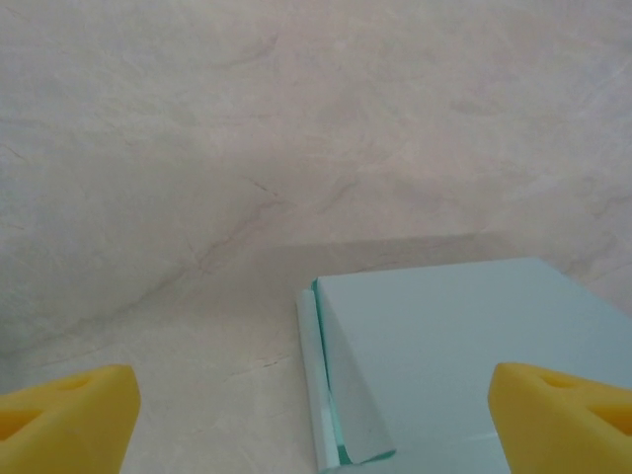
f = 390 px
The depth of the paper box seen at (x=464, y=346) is 17.3 cm.
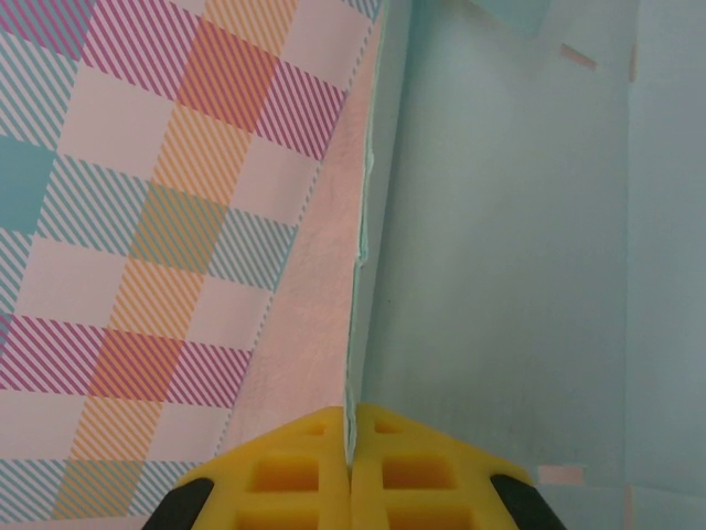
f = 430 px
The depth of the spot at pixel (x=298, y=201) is 53.9 cm.
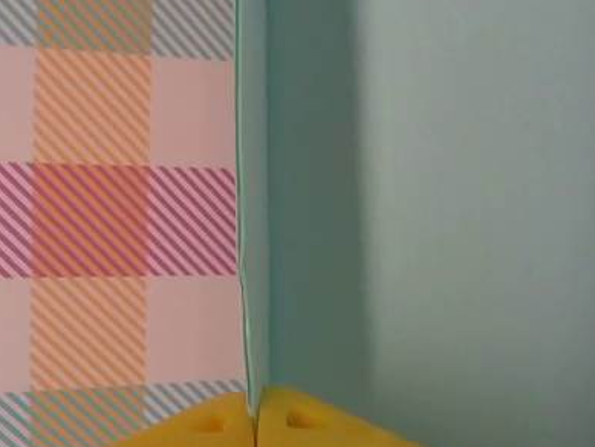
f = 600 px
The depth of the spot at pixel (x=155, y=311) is 47.8 cm.
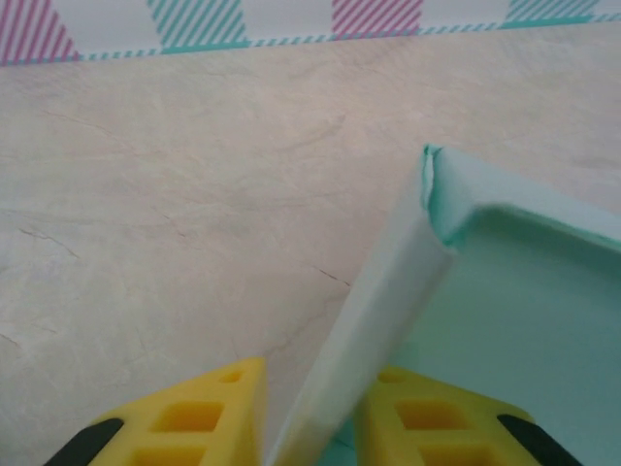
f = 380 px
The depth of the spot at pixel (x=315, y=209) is 23.4 cm.
